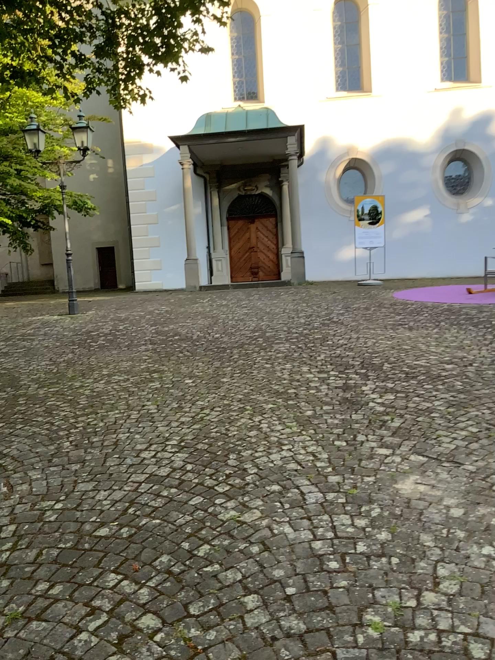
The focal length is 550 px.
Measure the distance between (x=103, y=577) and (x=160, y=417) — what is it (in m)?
1.89

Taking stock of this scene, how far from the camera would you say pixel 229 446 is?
11.0 ft

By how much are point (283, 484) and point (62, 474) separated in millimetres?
1240

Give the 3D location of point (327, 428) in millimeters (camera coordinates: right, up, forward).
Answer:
(527, -684, 3588)

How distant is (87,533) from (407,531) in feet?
4.51

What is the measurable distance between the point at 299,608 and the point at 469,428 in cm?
199

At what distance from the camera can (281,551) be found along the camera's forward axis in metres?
2.19

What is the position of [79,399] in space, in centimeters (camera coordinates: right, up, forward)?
(-138, -64, 457)

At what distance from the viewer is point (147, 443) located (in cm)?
347

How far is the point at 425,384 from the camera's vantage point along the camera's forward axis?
4.35 metres

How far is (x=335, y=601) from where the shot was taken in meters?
1.88

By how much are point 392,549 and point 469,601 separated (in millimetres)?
361

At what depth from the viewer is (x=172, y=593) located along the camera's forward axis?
6.51ft

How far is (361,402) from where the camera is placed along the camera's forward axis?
406cm

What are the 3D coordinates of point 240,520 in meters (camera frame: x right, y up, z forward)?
(-0.03, -0.88, 2.44)

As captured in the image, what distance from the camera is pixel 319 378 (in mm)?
4727

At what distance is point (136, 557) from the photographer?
2227mm
